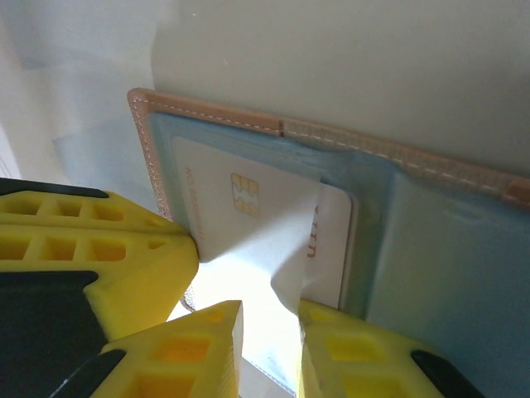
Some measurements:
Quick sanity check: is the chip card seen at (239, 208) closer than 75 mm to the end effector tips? yep
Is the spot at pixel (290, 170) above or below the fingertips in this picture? above
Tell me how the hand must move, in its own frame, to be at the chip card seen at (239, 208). 8 mm left; 30 mm up; 10 mm forward
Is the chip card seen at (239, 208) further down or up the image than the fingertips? up
